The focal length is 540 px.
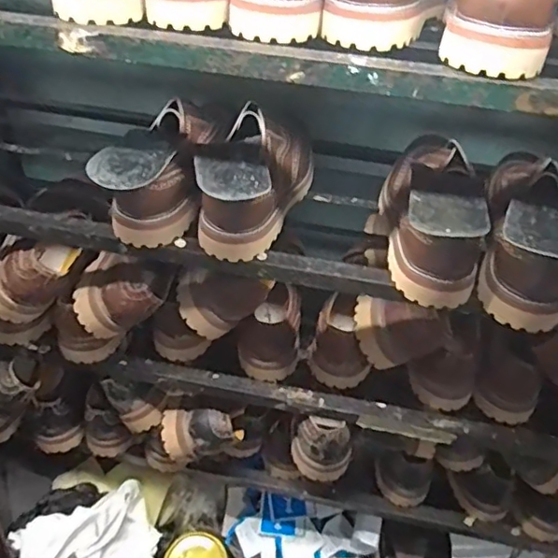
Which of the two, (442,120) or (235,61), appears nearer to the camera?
(235,61)

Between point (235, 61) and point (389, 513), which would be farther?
point (389, 513)

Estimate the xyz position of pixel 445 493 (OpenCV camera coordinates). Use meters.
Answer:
(0.266, 0.335, 0.882)

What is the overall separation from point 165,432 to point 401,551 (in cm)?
46.4

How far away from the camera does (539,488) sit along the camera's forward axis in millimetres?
763

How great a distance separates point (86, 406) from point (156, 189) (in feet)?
1.478

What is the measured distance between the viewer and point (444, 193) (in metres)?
0.551

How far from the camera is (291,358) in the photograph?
0.774 metres

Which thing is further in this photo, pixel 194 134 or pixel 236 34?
pixel 194 134

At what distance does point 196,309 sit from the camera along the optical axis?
0.693m

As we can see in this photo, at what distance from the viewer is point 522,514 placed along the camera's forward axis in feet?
2.700

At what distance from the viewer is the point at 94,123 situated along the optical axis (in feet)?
3.285

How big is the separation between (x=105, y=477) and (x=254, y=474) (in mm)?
288

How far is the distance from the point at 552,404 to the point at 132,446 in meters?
0.658

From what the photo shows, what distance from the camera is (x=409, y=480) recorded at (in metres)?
0.849

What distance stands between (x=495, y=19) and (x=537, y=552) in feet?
2.749

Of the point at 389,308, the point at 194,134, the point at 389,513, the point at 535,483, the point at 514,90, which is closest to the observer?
the point at 514,90

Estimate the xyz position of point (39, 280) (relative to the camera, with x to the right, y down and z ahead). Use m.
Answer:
(-0.287, -0.001, 0.668)

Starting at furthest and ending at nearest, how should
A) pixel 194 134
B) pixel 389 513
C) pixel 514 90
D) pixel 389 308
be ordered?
pixel 389 513 > pixel 389 308 > pixel 194 134 > pixel 514 90

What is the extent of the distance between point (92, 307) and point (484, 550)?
74.3 centimetres

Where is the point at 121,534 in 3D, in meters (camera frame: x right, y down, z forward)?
(-0.251, 0.404, 0.923)

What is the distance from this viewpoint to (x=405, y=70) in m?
0.434

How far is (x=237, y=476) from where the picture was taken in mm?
919
